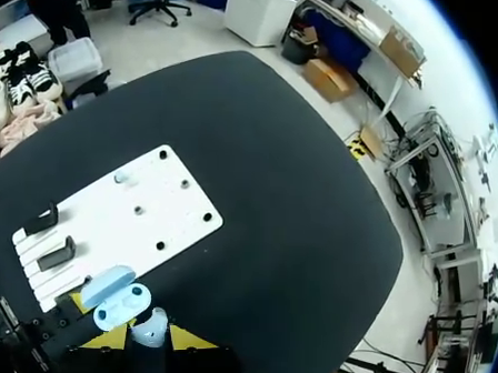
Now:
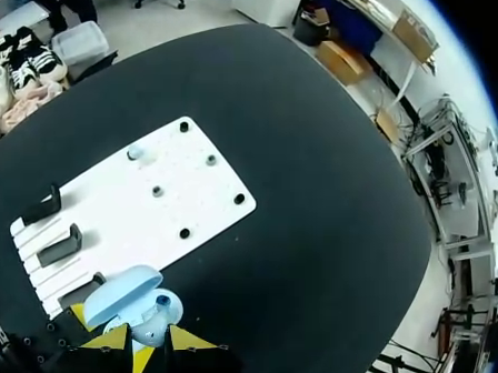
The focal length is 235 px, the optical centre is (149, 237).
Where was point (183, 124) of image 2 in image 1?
[162, 153]
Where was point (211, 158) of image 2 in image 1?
[185, 182]
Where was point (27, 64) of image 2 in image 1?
[25, 82]
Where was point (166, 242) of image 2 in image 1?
[145, 252]
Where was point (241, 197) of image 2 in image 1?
[209, 215]
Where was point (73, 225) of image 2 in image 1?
[69, 237]
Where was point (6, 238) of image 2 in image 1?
[7, 246]
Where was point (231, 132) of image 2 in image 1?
[205, 159]
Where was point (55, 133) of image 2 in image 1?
[52, 156]
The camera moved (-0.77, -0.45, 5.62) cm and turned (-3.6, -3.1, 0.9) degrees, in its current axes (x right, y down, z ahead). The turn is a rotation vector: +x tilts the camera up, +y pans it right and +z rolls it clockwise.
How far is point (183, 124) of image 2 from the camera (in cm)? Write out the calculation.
Match in image 1: (162, 153)
Lens distortion: too large to triangulate
Estimated depth ~ 28.3 cm
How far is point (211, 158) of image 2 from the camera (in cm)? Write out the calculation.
Match in image 1: (185, 182)
Lens distortion: too large to triangulate
Estimated depth ~ 27.0 cm
